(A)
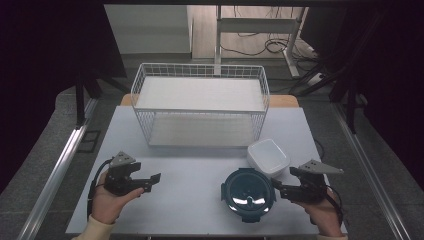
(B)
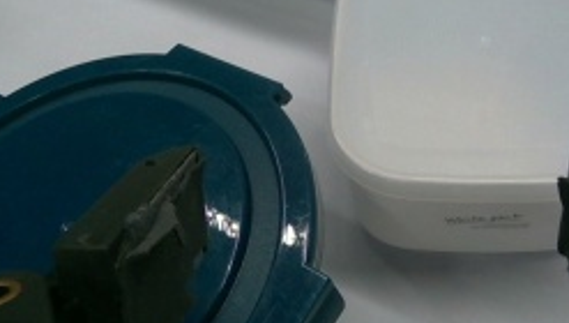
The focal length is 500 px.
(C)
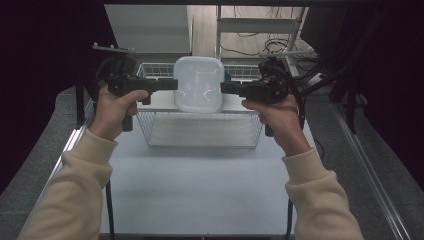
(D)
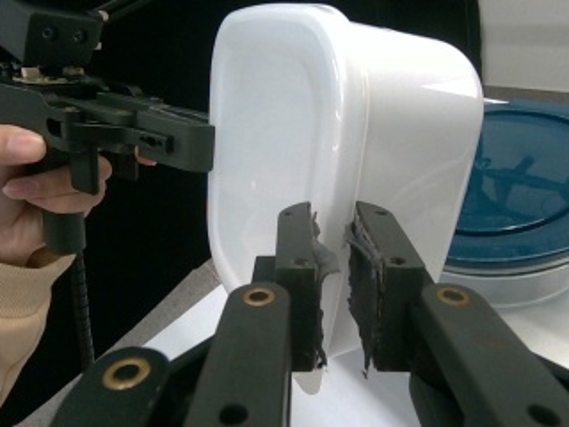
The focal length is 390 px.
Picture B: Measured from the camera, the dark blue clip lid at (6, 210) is 17.9 centimeters away.
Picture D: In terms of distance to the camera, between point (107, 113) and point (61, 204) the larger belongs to point (61, 204).
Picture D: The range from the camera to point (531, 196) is 20.3 centimeters.
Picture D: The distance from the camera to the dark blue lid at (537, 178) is 21.0 centimeters.
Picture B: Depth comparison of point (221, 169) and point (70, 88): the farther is point (70, 88).
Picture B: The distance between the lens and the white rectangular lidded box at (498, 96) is 16.3 centimeters.
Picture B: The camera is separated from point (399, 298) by 19.5 centimeters.
